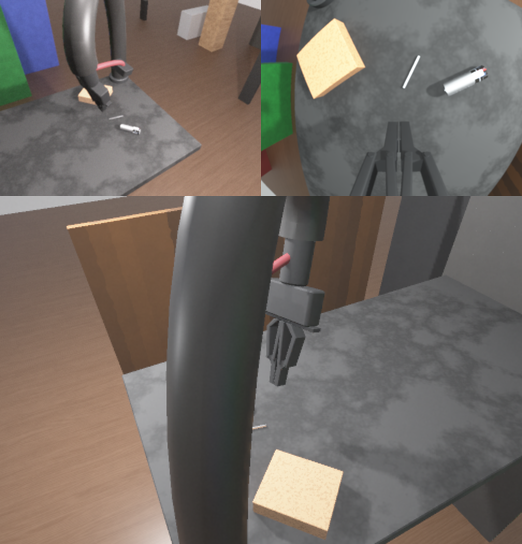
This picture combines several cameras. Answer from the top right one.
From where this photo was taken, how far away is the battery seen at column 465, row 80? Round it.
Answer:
18 centimetres
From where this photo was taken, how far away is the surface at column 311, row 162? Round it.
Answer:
32 centimetres
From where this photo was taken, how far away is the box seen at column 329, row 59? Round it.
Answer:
21 centimetres
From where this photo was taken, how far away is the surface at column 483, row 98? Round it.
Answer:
19 centimetres
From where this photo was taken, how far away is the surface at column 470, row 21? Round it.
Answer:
17 centimetres
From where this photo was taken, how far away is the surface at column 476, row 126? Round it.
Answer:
20 centimetres
